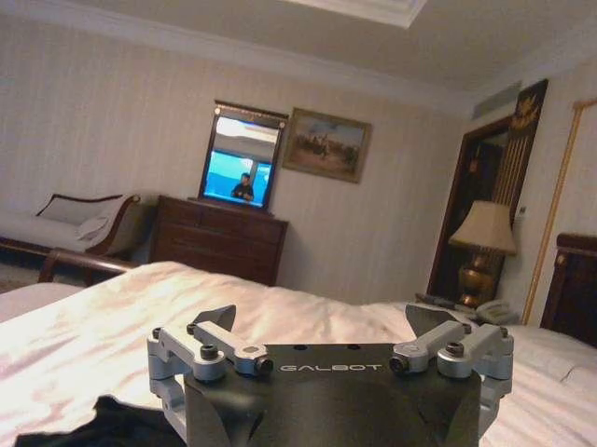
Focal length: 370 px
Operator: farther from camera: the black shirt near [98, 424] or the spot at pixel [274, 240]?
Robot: Out of the black shirt near [98, 424] and the spot at pixel [274, 240], the one further from the camera is the spot at pixel [274, 240].
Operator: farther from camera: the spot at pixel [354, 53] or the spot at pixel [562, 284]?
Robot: Out of the spot at pixel [354, 53] and the spot at pixel [562, 284], the one further from the camera is the spot at pixel [354, 53].
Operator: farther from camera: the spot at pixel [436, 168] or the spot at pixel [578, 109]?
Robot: Out of the spot at pixel [436, 168] and the spot at pixel [578, 109], the one further from the camera is the spot at pixel [436, 168].
